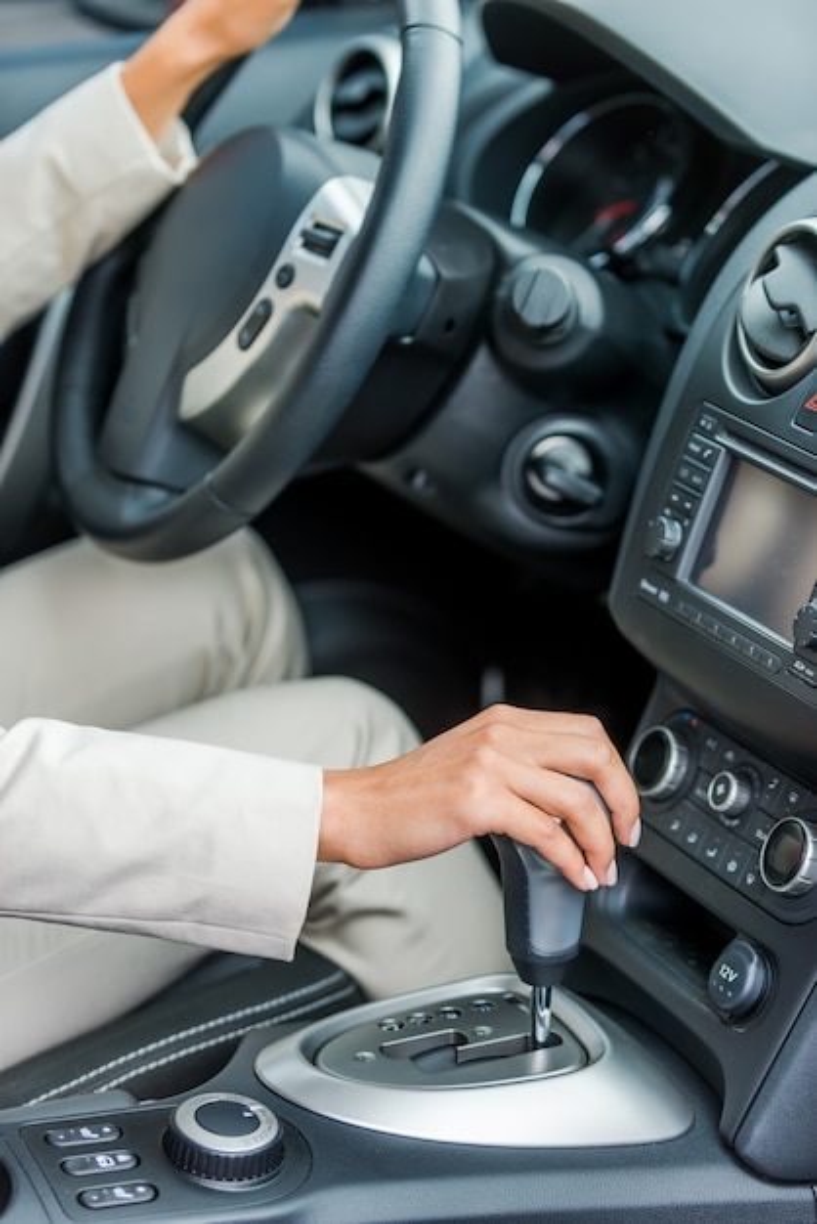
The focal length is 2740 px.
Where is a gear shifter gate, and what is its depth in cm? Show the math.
Position in the image: (450, 1045)
Endpoints: (317, 1054), (577, 1041)
Apparent size = √((577 − 317)² + (1054 − 1041)²) = 260 px
Physical size ≈ 12.4 cm
Distance = focal length × physical size ÷ apparent size = 2740 × 12.4 ÷ 260 = 130.7 cm
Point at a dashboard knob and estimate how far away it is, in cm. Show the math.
Position in the image: (225, 1138)
Endpoints: (167, 1131), (282, 1148)
Apparent size = √((282 − 167)² + (1148 − 1131)²) = 116 px
Physical size ≈ 5.1 cm
Distance = focal length × physical size ÷ apparent size = 2740 × 5.1 ÷ 116 = 120.5 cm
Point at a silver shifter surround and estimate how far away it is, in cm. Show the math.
Position in the image: (477, 1072)
Endpoints: (262, 1052), (688, 1099)
Apparent size = √((688 − 262)² + (1099 − 1052)²) = 429 px
Physical size ≈ 20.0 cm
Distance = focal length × physical size ÷ apparent size = 2740 × 20.0 ÷ 429 = 127.7 cm
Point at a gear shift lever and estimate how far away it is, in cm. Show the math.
Position in the image: (538, 923)
Endpoints: (528, 847), (546, 1045)
Apparent size = √((546 − 528)² + (1045 − 847)²) = 199 px
Physical size ≈ 8.9 cm
Distance = focal length × physical size ÷ apparent size = 2740 × 8.9 ÷ 199 = 122.5 cm
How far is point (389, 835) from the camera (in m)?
1.174
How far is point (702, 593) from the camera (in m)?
1.338
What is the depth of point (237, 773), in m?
1.203
